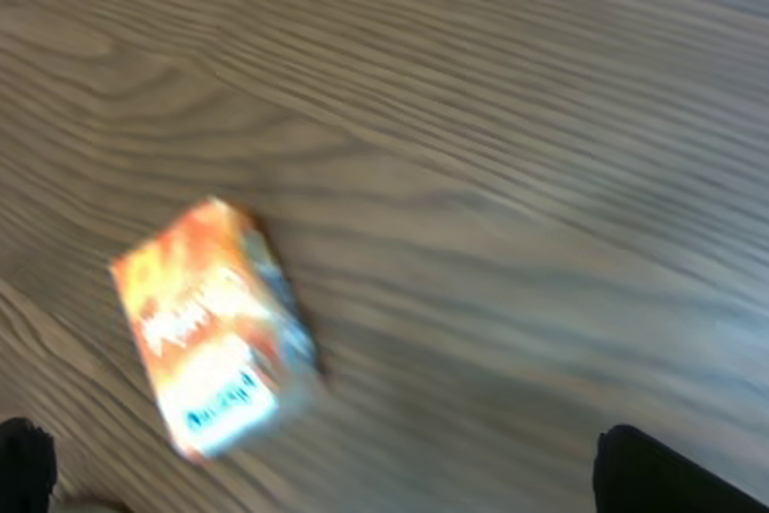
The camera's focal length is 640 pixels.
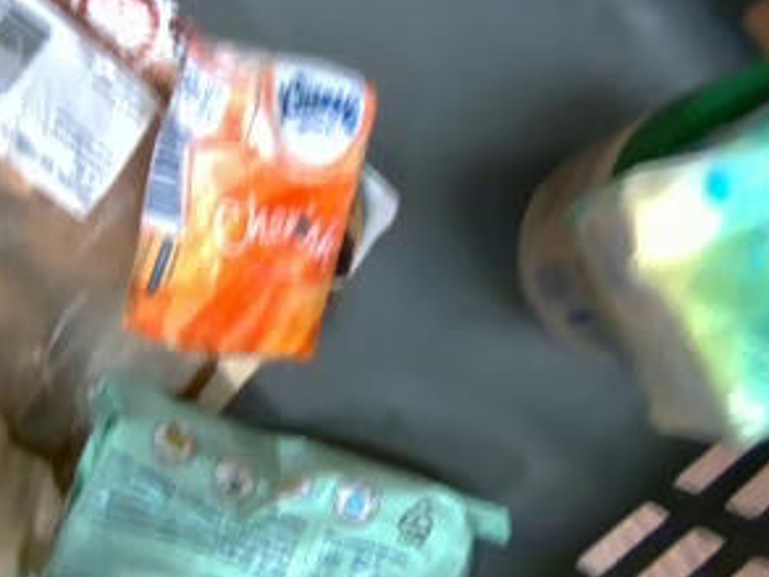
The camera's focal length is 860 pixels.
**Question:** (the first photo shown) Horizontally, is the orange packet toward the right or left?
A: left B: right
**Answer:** A

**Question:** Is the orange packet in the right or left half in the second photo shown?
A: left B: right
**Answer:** A

